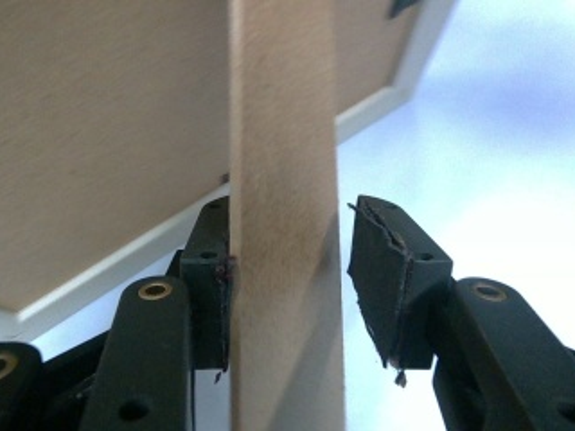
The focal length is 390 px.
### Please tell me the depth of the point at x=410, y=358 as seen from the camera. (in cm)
7.9

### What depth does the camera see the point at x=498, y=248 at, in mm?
195

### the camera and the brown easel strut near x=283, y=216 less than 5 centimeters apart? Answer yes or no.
no

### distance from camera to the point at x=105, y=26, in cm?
10.0

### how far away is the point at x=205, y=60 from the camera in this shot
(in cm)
13.0

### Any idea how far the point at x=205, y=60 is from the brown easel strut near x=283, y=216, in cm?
7.6

